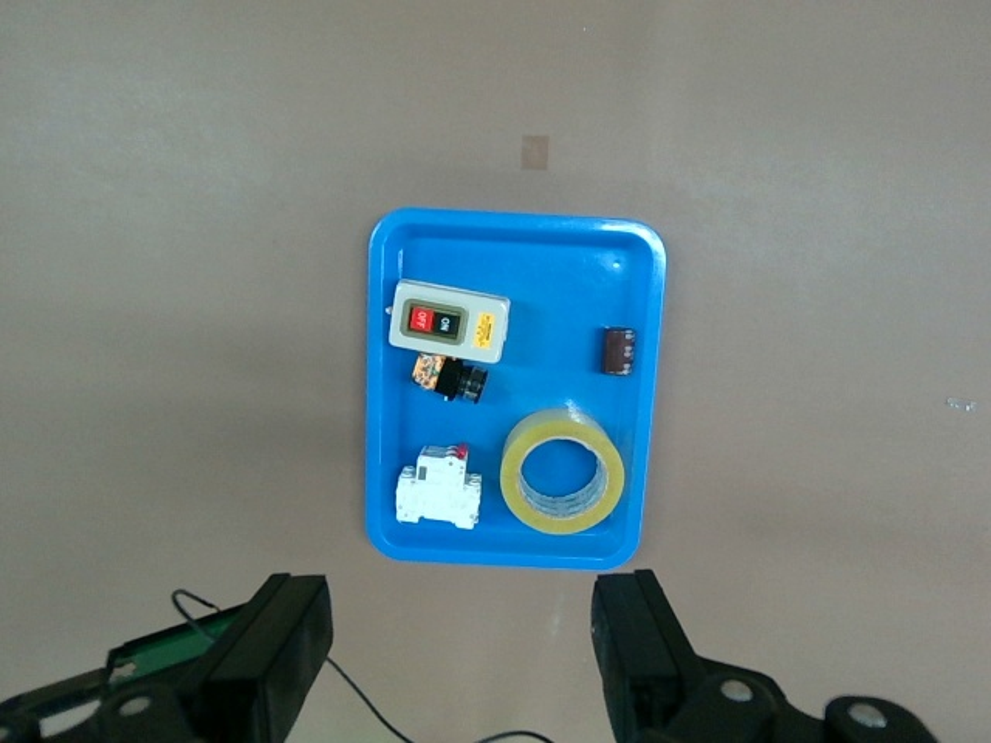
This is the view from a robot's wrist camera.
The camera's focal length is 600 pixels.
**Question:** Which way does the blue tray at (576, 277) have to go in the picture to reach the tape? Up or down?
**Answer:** Down

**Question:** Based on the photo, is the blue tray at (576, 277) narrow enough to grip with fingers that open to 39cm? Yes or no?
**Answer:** Yes

